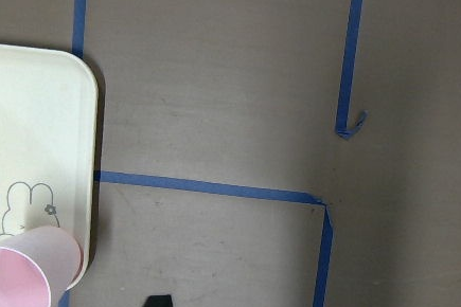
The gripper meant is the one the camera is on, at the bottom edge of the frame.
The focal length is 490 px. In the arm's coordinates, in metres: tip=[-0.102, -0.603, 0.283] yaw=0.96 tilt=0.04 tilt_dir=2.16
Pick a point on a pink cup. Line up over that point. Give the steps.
Pink cup: at (7, 285)
Going straight down, the gripper lands at: (301, 167)
Offset right in the image ≈ -0.262 m
Offset up in the image ≈ -0.095 m
Image right, in the arm's axes = (cos(yaw), sin(yaw)) = (cos(0.96), sin(0.96)) = (0.574, 0.819)
Image up, in the arm's axes = (-sin(yaw), cos(yaw)) = (-0.819, 0.574)
Move = offset right * image right + offset up * image up = -0.262 * (0.574, 0.819) + (-0.095) * (-0.819, 0.574) = (-0.073, -0.269) m
New position = tip + move = (-0.102, -0.603) + (-0.073, -0.269) = (-0.175, -0.872) m
Length of the move = sqrt((-0.073)^2 + (-0.269)^2) = 0.279 m
Lined up before moving (within 0.02 m)? 0.279 >= 0.02, so no
